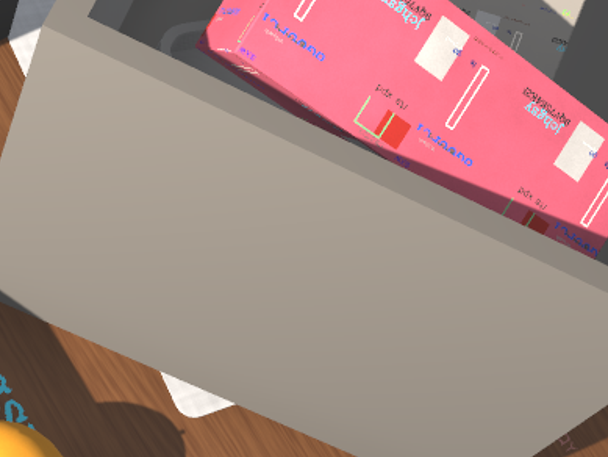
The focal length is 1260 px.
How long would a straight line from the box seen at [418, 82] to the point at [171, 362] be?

224 mm.

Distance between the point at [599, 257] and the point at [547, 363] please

89 mm.

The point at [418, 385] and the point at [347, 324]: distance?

55 mm.

